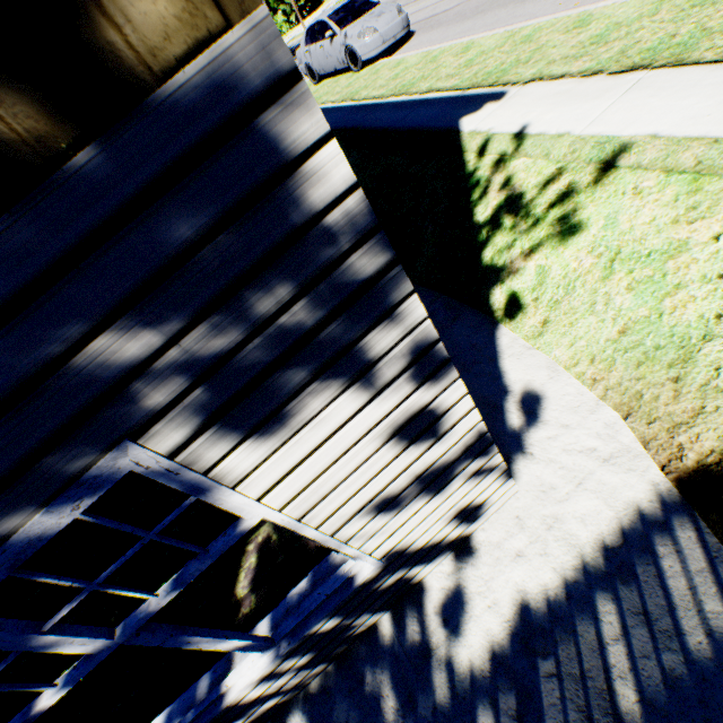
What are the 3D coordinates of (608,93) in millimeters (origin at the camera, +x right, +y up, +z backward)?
(2891, 3143, -4234)

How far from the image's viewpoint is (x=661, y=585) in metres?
2.45

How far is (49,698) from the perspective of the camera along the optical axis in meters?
1.69

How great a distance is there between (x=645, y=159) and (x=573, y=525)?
340 cm

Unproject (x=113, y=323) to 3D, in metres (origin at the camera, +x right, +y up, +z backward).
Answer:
(-0.73, 0.11, -1.06)

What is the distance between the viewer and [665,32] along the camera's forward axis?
4.40 metres

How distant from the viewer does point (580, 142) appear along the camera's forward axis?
392cm

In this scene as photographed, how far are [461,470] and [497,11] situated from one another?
11.2 metres

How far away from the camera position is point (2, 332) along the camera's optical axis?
95 centimetres

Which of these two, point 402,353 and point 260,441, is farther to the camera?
point 402,353

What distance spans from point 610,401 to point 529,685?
90.4 inches

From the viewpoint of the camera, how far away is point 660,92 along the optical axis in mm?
3795

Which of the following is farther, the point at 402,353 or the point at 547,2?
the point at 547,2

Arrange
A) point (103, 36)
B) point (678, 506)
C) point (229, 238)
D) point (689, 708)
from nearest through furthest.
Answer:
1. point (103, 36)
2. point (229, 238)
3. point (689, 708)
4. point (678, 506)

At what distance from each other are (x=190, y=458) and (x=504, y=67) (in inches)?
307

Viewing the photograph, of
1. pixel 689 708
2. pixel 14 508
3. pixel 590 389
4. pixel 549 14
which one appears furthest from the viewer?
pixel 549 14

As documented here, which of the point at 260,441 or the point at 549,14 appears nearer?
the point at 260,441

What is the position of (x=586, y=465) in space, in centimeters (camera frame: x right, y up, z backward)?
(192, -89, -308)

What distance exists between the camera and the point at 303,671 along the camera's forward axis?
2930mm

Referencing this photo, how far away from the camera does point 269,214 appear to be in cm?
111

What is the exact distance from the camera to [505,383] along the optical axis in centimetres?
389

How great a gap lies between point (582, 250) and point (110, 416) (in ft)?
13.7

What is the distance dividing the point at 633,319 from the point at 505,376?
124 centimetres
